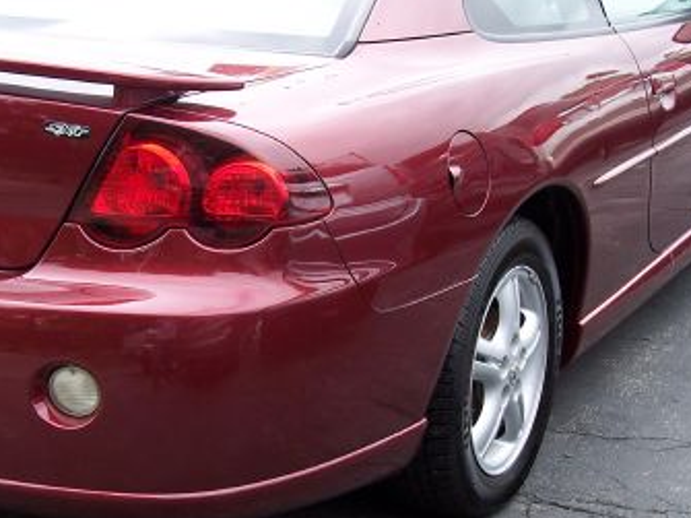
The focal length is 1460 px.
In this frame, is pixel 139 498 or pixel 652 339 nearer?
pixel 139 498

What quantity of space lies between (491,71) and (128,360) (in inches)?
49.2

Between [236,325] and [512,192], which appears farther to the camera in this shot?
[512,192]

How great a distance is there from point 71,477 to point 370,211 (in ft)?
2.43

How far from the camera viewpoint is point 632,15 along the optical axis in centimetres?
431

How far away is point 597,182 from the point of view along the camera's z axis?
372 centimetres

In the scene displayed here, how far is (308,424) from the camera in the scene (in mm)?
2703

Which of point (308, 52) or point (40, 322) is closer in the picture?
point (40, 322)

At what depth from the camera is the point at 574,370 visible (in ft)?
14.8

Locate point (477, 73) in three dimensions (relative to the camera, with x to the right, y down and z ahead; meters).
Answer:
(0.29, -0.41, 3.29)

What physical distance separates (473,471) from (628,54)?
1363 millimetres

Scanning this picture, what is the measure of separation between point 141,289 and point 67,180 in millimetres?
247

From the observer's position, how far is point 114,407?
255cm

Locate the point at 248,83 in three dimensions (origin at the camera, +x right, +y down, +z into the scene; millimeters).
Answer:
(-183, -331, 2746)

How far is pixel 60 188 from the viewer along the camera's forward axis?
8.50 feet

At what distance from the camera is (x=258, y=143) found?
102 inches

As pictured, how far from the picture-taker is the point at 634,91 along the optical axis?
3973mm

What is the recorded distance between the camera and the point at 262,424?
103 inches

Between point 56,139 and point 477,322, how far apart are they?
1.04 m

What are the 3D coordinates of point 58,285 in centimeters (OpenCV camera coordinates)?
(-51, 5, 256)

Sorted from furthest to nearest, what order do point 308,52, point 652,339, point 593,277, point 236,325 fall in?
1. point 652,339
2. point 593,277
3. point 308,52
4. point 236,325

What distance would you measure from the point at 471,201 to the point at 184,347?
2.70 feet

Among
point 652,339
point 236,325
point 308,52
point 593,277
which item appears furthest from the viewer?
point 652,339
